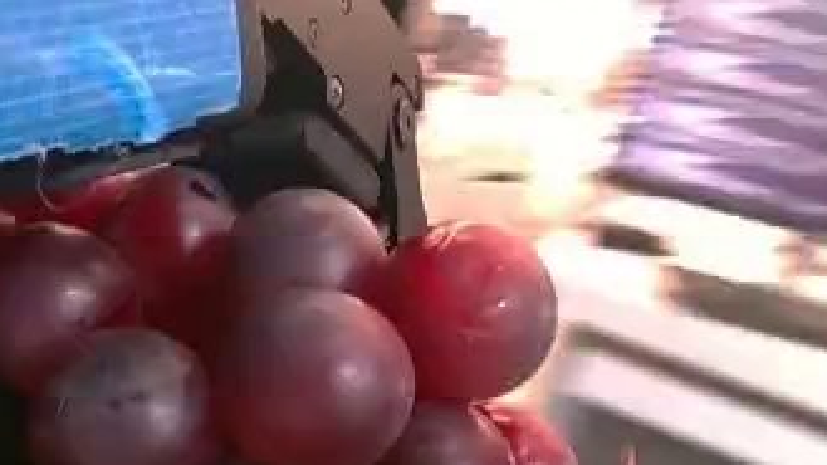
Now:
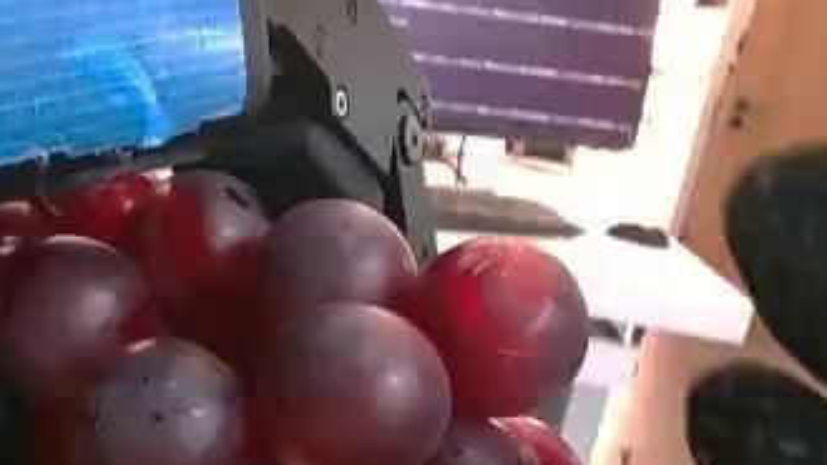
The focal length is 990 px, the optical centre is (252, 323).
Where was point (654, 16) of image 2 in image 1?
out of view
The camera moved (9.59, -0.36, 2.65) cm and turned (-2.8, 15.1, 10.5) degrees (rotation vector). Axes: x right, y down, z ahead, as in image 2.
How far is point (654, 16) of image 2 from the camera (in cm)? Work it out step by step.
Match in image 1: out of view, so can't triangulate
Depth ≈ 129.5 cm
